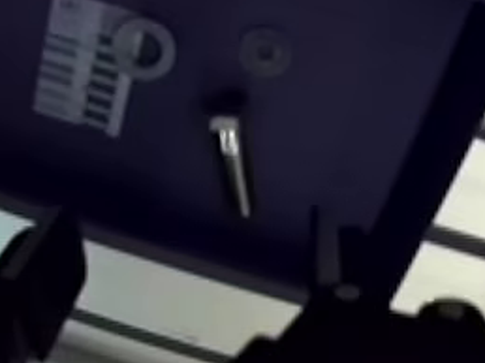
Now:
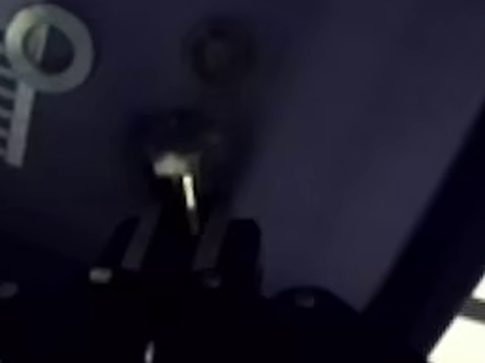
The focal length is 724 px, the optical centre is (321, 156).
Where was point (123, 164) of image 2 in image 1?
[194, 130]
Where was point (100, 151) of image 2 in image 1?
[177, 122]
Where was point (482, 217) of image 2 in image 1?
[443, 153]
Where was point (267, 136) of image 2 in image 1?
[295, 106]
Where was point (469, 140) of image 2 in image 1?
[433, 103]
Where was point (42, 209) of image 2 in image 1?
[131, 169]
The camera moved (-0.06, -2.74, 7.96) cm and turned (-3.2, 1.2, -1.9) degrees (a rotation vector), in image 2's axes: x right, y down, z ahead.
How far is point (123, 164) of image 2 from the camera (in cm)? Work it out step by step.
Same point in image 1: (194, 130)
Lens distortion: too large to triangulate
Depth ≈ 18.2 cm
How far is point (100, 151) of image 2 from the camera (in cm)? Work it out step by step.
Same point in image 1: (177, 122)
Lens distortion: too large to triangulate
Depth ≈ 18.0 cm
